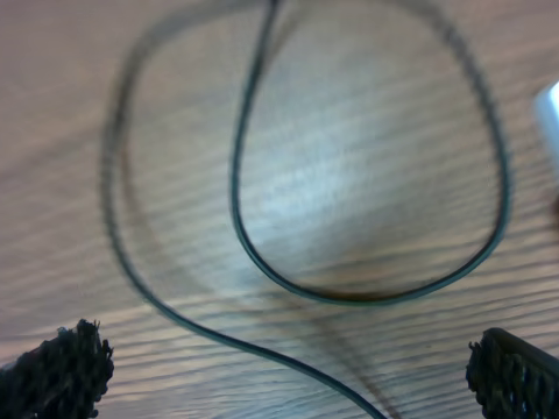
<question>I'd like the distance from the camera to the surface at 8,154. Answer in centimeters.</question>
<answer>Looks like 24.8 cm.</answer>
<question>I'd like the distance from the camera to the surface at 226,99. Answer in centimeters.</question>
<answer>Looks like 23.1 cm.</answer>
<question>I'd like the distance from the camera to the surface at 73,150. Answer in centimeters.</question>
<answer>Looks like 24.2 cm.</answer>
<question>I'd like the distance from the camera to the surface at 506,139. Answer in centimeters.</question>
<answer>Looks like 20.9 cm.</answer>
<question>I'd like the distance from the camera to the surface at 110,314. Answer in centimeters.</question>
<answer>Looks like 23.7 cm.</answer>
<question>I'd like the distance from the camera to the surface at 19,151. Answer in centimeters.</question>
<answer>Looks like 24.7 cm.</answer>
